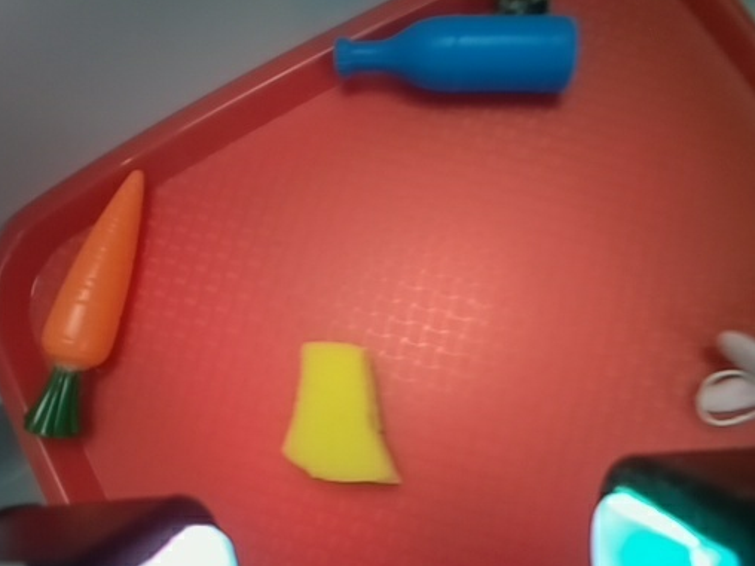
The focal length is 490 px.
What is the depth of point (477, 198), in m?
0.234
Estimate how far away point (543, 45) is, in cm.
21.7
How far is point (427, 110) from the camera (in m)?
0.239
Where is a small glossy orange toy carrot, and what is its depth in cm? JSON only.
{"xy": [80, 327], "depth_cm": 21.0}
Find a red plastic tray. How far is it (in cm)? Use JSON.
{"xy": [537, 263], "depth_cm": 23.1}
